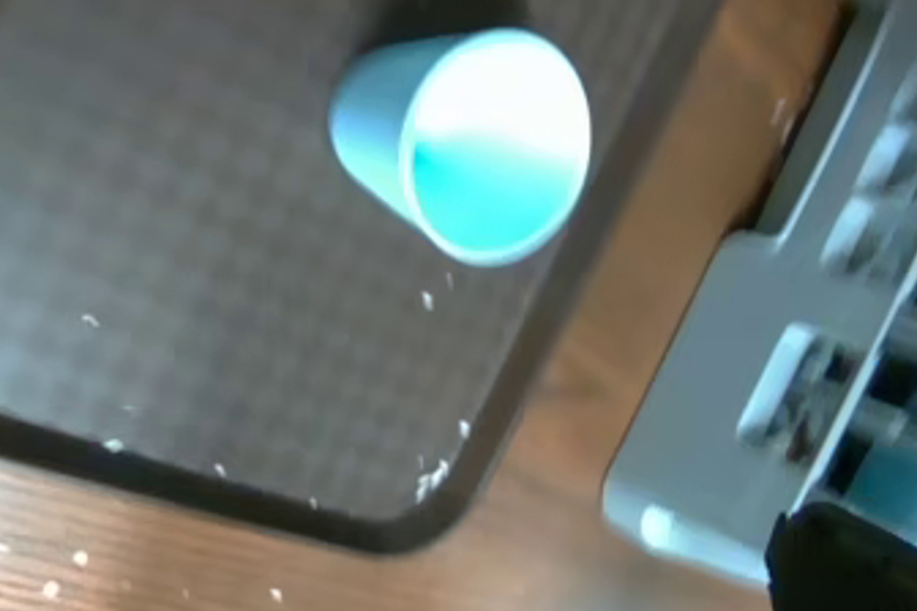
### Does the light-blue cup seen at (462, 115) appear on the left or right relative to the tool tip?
right

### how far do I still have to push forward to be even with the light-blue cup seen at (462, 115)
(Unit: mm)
~255 millimeters

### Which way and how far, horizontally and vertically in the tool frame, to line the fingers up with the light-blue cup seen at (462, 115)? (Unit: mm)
41 millimeters to the right / 34 millimeters down

